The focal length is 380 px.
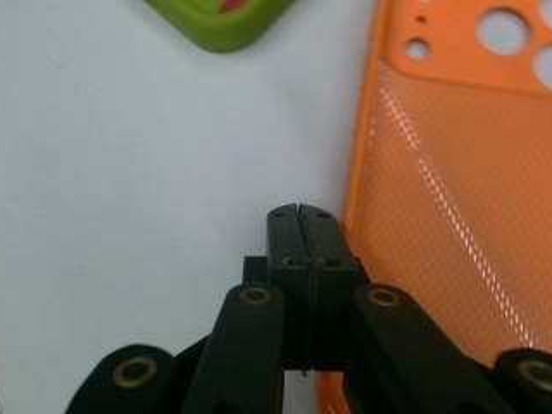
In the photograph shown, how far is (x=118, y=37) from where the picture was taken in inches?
4.96

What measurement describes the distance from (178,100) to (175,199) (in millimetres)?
33

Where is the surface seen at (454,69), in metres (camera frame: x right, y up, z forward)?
(0.055, 0.042, 0.118)

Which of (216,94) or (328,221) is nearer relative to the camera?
(328,221)

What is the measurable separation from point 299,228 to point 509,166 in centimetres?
7.1

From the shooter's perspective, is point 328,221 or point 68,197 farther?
point 68,197

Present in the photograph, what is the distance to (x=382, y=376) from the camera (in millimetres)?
55

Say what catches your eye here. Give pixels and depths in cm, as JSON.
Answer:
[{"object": "orange phone case", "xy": [490, 173], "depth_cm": 11.2}]

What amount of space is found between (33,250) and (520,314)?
14.0 centimetres

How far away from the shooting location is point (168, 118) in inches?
4.72

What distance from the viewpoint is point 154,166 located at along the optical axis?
0.117 meters

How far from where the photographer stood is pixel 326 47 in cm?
12.3

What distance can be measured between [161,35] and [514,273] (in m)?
0.132

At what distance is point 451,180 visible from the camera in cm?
11.2

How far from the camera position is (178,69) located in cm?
12.3

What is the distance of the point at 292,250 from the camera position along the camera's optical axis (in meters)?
0.075

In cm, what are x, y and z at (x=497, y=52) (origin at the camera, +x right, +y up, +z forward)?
(7.0, 4.9, 12.1)
